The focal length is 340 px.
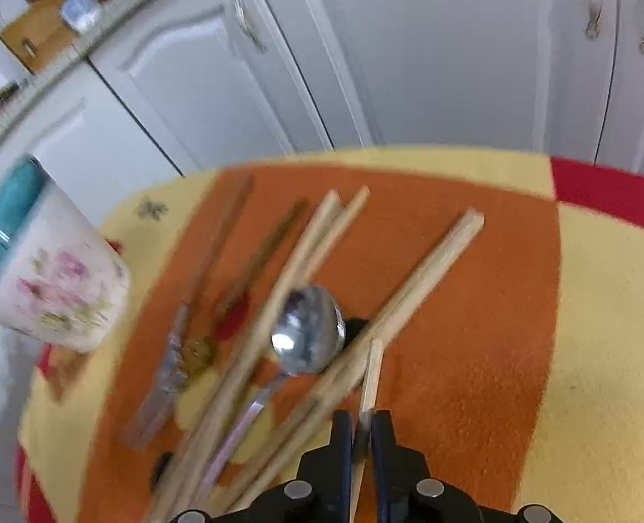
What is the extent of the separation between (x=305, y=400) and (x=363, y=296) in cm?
5.9

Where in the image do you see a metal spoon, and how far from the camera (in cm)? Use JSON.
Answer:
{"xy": [306, 330], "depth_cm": 14.8}

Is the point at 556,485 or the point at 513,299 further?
the point at 513,299

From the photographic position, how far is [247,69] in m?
0.513

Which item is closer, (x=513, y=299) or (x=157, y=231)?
(x=513, y=299)

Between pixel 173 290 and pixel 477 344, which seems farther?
pixel 173 290

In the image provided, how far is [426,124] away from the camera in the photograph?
1.630 ft

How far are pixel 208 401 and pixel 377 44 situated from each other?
0.470m

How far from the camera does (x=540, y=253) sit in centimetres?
14.9

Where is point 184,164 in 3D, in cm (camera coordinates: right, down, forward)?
(-35.4, -26.4, 81.9)

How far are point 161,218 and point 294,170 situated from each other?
136mm

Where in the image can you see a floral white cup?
(49, 280)

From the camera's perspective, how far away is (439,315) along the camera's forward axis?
15.0 centimetres

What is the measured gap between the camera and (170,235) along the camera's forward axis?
0.899 ft

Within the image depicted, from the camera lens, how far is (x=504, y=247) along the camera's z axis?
0.158 meters

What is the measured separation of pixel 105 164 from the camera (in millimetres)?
650

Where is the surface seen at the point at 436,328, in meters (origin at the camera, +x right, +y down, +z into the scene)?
(0.052, 0.029, 0.148)

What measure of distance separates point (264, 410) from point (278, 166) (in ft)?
0.605

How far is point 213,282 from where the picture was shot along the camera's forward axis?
0.716 feet
